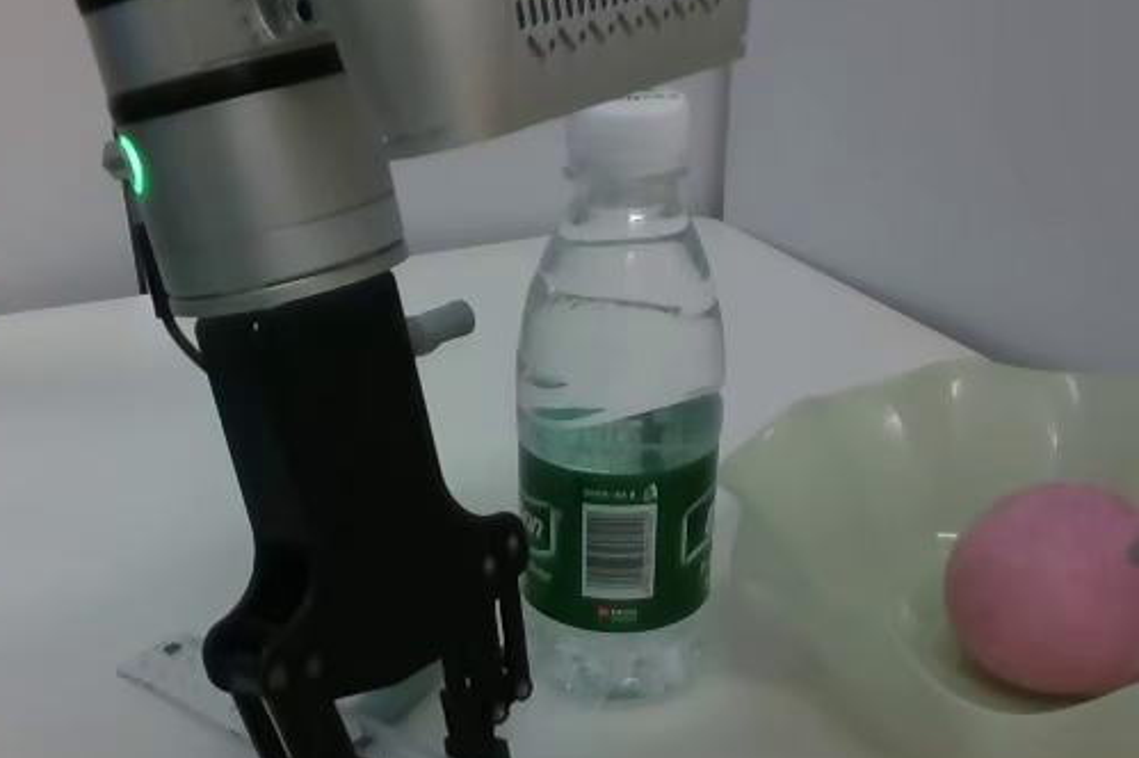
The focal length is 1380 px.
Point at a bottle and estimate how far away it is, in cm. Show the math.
Position in the image: (624, 320)
Edges: (519, 394), (720, 394)
Apparent size = 720 - 519 = 201 px
Physical size ≈ 5.6 cm
Distance from the camera = focal length × physical size / apparent size = 1380 × 5.6 / 201 = 38.4 cm
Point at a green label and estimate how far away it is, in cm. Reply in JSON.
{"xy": [619, 542], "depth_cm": 39.5}
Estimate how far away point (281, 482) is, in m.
0.298
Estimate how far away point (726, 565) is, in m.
0.491
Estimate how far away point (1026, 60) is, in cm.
60.3
